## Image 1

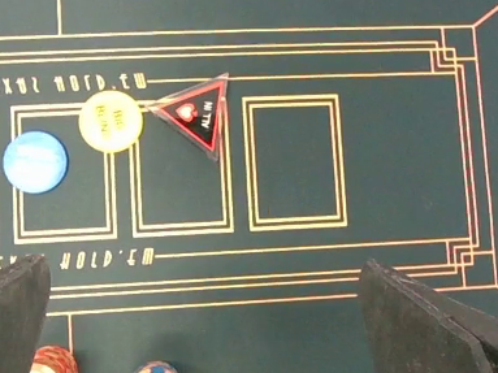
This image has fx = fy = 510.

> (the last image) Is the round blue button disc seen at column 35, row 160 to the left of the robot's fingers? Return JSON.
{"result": true}
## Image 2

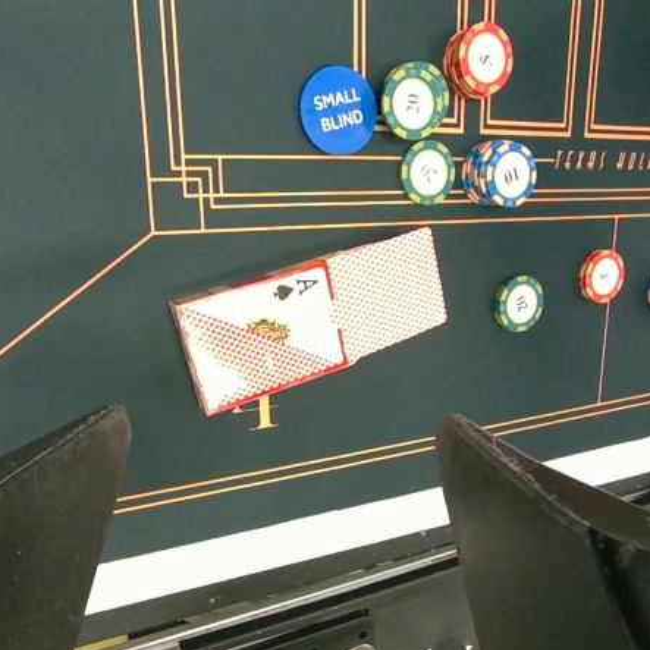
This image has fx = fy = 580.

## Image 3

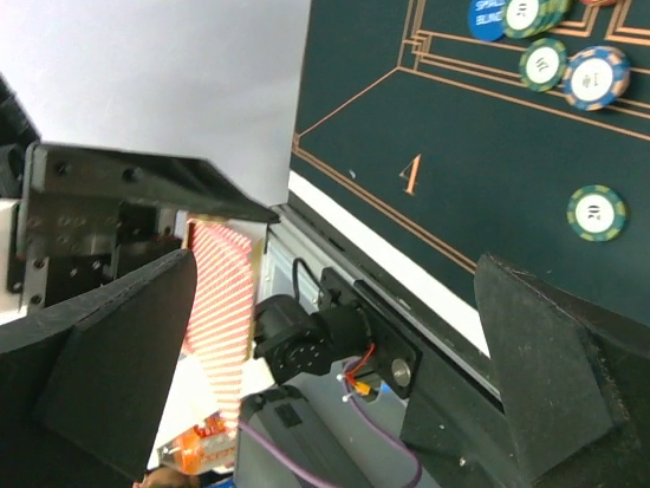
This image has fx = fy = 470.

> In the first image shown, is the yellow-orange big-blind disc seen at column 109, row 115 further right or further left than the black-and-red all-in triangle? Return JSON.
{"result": "left"}
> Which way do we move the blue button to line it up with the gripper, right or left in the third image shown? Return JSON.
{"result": "left"}
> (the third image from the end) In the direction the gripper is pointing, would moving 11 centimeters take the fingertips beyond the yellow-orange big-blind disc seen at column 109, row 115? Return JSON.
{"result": false}
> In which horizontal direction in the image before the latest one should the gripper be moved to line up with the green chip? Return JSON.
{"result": "right"}
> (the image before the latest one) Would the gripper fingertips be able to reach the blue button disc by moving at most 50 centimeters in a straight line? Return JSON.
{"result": true}
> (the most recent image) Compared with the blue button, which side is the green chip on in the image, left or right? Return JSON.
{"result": "right"}
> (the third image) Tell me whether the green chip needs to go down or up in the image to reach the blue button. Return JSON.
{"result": "up"}
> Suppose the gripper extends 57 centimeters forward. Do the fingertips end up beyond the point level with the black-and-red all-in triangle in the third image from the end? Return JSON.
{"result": true}
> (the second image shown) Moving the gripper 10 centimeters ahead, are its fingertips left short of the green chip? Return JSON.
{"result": true}
